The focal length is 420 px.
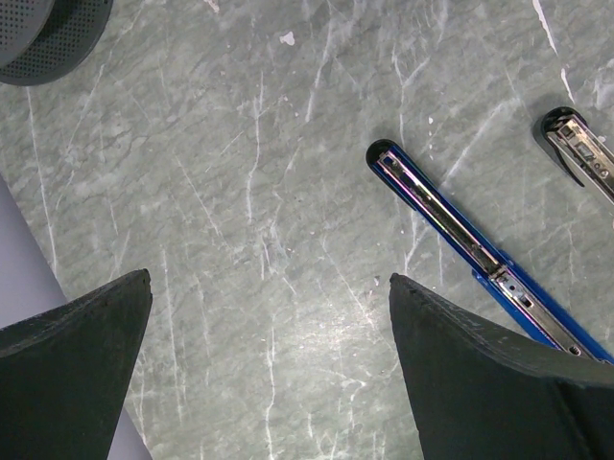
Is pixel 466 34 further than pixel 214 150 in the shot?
No

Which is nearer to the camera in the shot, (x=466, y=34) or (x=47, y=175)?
(x=466, y=34)

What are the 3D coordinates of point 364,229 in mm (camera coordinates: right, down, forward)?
(50, 0, 371)

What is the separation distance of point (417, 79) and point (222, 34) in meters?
0.170

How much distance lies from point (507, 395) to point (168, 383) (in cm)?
42.6

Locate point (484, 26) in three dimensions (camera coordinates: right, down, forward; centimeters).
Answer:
(13.7, -15.8, 32.7)

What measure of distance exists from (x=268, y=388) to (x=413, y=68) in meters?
0.327

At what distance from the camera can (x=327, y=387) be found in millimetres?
407

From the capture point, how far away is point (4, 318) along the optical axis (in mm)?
377

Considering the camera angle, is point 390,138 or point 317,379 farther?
point 317,379

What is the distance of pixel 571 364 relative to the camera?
0.245 feet

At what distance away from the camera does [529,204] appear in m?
0.348

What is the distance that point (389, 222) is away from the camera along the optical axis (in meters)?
0.367

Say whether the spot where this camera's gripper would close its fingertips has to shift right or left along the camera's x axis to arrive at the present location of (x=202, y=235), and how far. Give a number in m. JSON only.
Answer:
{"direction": "left", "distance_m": 0.086}

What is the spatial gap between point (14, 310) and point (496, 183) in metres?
0.461

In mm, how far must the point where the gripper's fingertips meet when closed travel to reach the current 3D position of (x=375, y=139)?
237

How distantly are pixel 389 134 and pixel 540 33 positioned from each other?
5.22 inches

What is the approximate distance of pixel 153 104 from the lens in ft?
1.225

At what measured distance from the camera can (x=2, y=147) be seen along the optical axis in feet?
1.322

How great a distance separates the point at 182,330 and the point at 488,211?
309 millimetres

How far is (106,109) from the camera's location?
0.381 metres

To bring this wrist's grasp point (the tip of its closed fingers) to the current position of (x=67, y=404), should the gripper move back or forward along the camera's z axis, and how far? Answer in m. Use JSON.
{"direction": "back", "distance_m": 0.058}

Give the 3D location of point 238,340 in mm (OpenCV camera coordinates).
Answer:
(-69, 111, 410)

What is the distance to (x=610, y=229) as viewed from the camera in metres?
0.344

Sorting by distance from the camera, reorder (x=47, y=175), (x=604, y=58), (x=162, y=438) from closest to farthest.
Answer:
(x=604, y=58) < (x=47, y=175) < (x=162, y=438)

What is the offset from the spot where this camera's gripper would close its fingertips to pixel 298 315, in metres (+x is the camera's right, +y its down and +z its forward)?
(0.006, 0.064, 0.247)

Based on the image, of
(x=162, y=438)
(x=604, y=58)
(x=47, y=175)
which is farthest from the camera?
(x=162, y=438)
